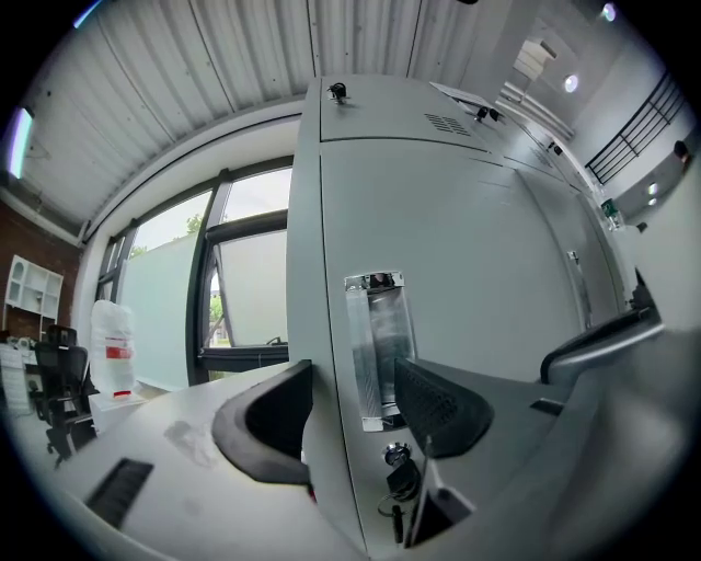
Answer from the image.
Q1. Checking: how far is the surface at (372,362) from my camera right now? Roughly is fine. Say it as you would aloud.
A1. Eleven centimetres

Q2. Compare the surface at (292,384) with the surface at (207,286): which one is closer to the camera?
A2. The surface at (292,384)

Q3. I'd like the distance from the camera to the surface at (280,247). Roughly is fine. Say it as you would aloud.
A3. One hundred one centimetres

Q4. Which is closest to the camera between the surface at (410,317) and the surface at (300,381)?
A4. The surface at (300,381)

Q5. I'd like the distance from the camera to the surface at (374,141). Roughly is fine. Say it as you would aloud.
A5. Sixteen centimetres

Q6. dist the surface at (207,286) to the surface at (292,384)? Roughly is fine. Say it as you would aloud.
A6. One hundred twenty-two centimetres

